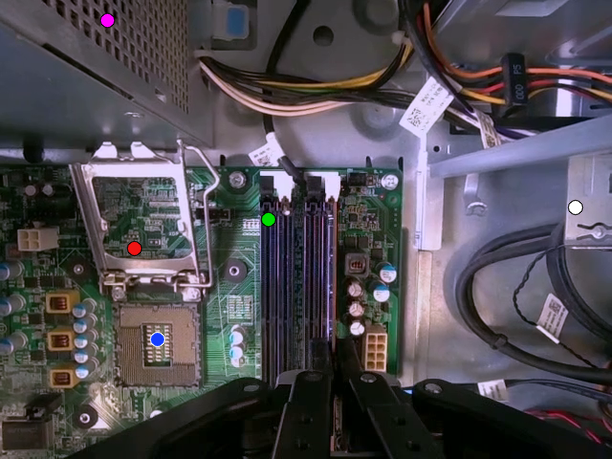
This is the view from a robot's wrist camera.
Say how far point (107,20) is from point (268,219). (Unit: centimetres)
about 9.9 cm
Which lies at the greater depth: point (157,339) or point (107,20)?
point (157,339)
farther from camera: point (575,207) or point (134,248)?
point (134,248)
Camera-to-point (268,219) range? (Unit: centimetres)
about 16.9 cm
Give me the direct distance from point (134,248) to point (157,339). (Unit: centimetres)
about 4.6 cm
